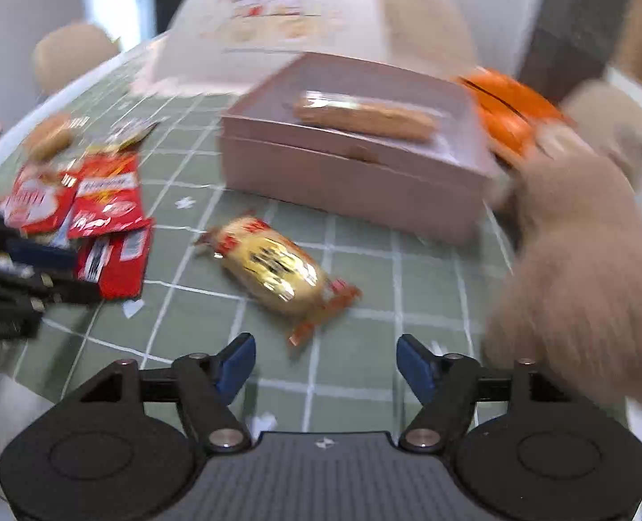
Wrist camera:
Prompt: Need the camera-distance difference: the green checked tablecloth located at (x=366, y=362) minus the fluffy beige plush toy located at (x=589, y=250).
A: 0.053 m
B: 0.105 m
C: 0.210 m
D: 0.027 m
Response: A

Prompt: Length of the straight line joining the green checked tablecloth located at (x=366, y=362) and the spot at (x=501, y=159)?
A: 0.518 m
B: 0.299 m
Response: B

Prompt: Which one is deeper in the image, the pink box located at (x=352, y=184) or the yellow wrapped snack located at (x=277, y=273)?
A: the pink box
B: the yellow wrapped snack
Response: A

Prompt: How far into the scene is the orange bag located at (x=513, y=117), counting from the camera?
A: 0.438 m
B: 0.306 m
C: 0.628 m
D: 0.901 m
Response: B

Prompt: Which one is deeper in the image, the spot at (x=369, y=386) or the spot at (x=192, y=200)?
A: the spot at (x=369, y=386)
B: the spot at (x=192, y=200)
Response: B

